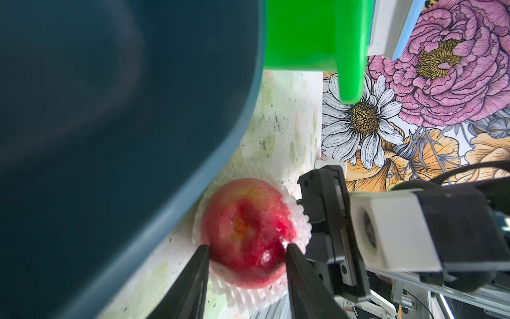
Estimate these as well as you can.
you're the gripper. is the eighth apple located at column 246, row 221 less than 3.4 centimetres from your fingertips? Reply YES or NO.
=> YES
